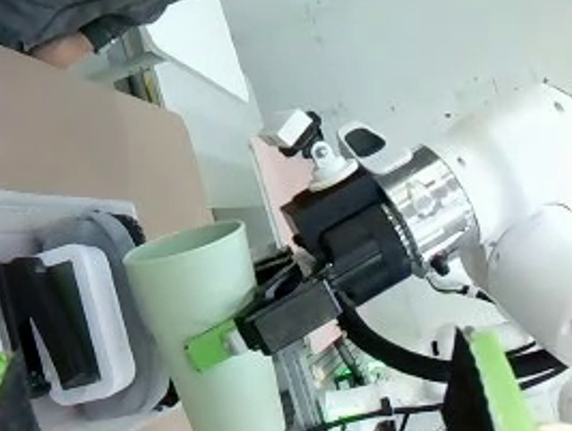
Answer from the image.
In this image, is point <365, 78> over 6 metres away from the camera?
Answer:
No
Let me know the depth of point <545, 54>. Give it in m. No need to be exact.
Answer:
~4.0 metres
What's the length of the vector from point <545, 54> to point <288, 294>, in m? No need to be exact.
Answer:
~3.9 metres
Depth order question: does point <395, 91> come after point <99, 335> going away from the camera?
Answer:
Yes
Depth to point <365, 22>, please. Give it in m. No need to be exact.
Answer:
~4.3 metres
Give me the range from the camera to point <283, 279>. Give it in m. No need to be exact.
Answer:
~0.5 metres
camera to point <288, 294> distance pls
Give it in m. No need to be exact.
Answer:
~0.5 metres
